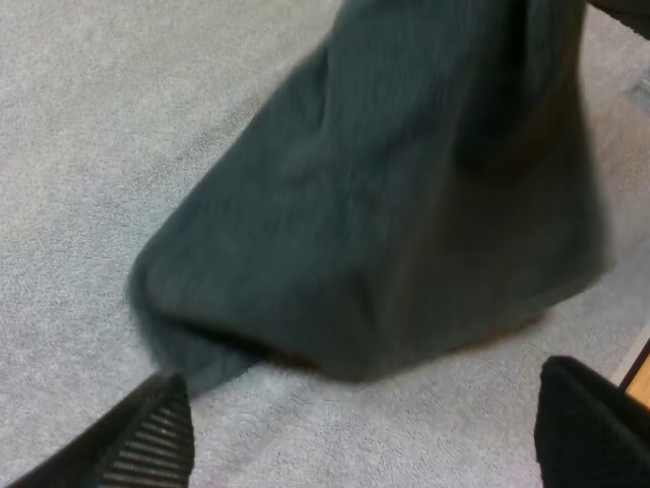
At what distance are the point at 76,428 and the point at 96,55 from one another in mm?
290

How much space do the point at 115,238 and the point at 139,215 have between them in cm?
2.3

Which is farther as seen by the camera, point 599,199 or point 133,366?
point 599,199

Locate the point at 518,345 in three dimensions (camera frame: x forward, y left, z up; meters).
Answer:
(0.400, -0.116, -0.058)

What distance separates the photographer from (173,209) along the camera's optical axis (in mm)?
417

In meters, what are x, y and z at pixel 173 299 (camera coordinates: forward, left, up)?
(0.373, 0.099, -0.027)

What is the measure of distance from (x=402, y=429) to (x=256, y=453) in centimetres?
8.5

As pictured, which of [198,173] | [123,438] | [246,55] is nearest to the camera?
[123,438]

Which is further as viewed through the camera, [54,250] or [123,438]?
[54,250]

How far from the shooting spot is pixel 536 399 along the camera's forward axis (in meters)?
0.383

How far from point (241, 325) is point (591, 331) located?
0.757ft

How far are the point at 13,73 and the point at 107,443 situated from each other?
468mm

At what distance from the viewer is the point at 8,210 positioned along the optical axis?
0.402m

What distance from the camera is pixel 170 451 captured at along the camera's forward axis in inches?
3.61

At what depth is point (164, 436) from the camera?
90 mm

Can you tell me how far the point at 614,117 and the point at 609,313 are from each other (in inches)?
7.49

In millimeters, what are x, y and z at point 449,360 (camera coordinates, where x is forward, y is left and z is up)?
(388, -70, -66)

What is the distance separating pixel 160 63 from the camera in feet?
1.594

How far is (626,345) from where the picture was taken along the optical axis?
16.17 inches

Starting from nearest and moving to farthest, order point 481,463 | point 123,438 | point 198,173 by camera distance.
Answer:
point 123,438 → point 481,463 → point 198,173

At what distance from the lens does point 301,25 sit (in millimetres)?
530

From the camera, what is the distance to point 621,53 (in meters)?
0.567
